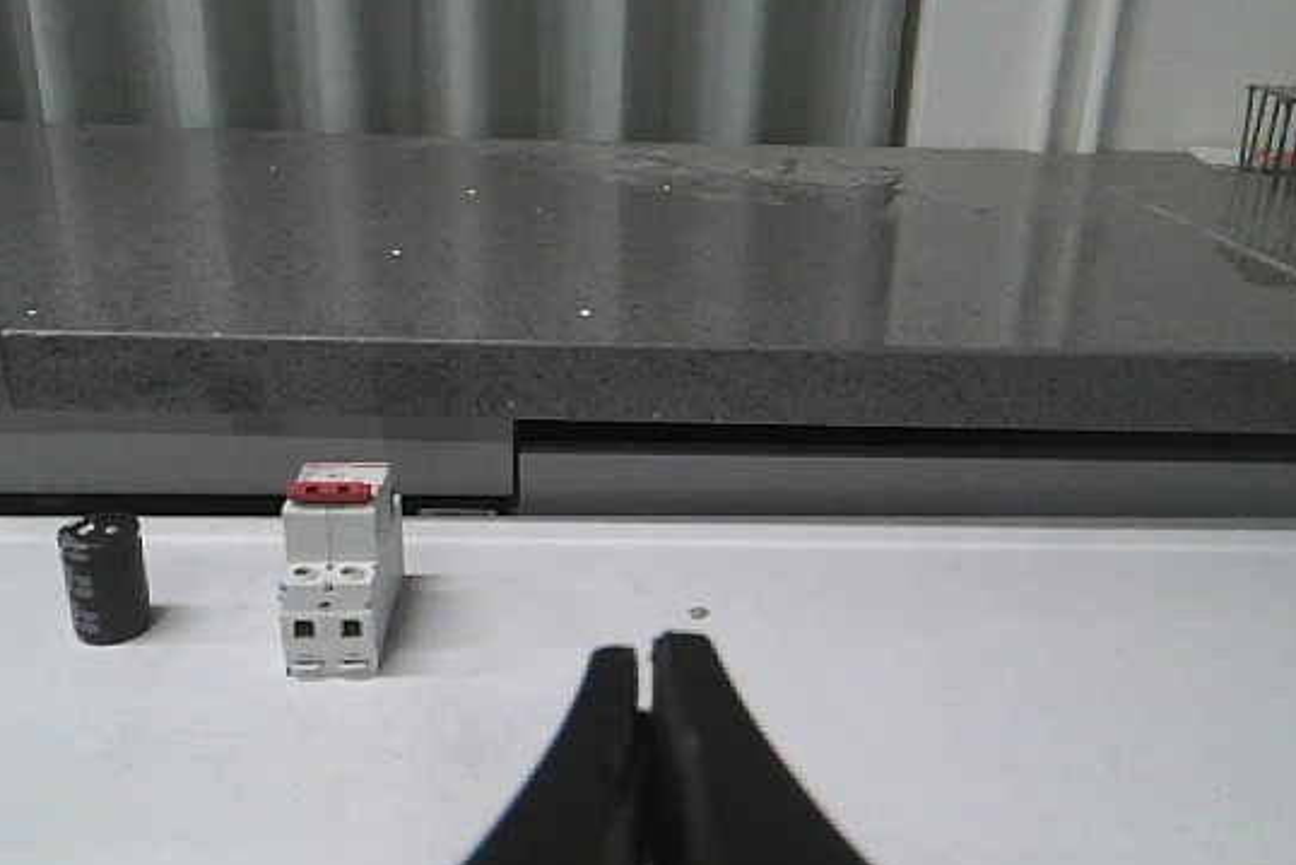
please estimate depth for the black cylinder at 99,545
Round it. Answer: about 47 cm
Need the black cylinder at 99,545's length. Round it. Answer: about 5 cm
